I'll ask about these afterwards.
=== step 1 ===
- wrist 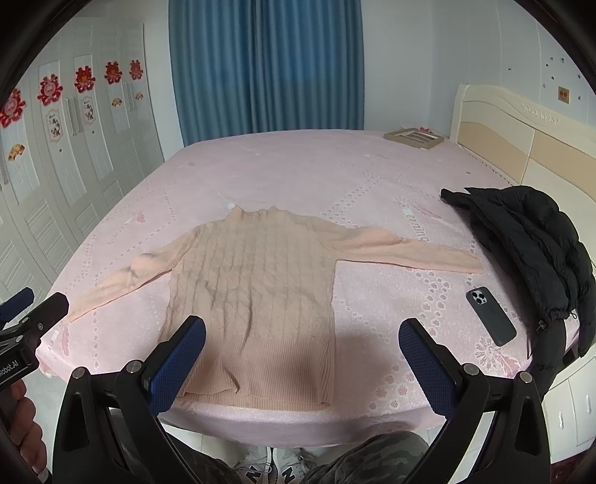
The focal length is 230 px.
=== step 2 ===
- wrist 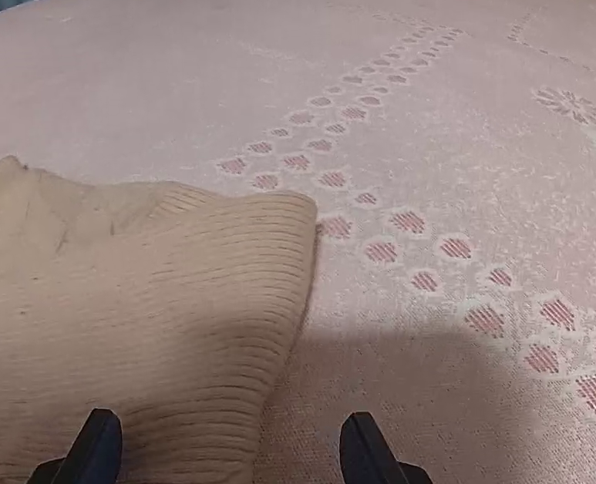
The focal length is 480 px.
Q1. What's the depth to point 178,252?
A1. Roughly 17.5 centimetres.

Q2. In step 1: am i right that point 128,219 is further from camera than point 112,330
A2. Yes.

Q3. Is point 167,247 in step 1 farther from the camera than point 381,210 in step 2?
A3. Yes.

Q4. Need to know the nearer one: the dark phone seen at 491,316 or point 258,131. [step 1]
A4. The dark phone seen at 491,316.

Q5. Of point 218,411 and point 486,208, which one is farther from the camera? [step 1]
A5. Point 486,208.

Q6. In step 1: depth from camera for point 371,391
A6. Roughly 28.5 centimetres.

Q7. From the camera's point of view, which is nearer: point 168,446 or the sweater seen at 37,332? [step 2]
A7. Point 168,446.

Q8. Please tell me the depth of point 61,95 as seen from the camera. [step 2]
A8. Roughly 38.0 centimetres.

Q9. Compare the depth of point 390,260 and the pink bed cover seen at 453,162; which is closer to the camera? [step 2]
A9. Point 390,260.

